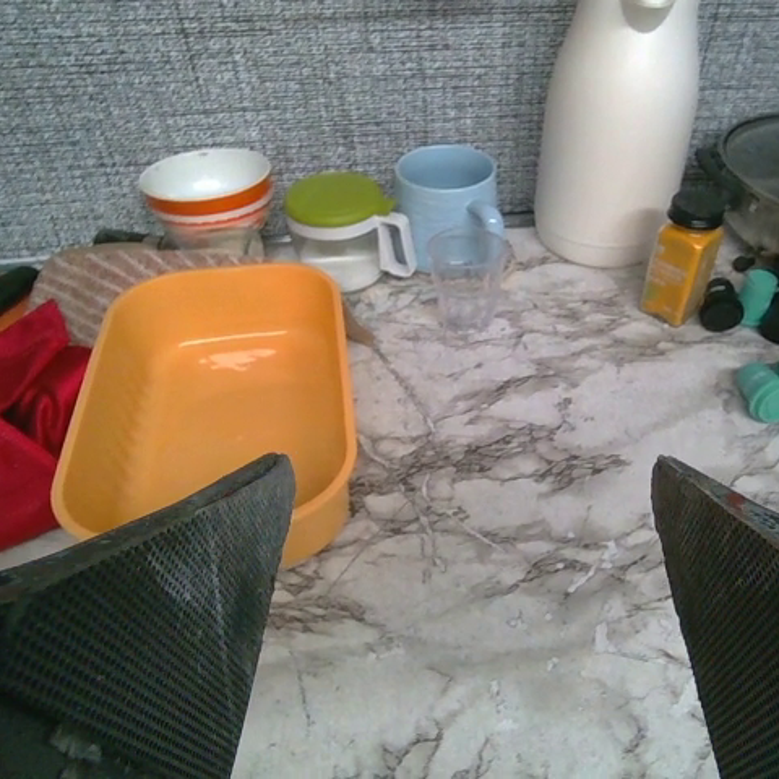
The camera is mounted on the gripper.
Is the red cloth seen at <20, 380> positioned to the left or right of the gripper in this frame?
The answer is left.
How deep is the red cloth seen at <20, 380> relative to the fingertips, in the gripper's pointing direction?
Approximately 20.6 cm.
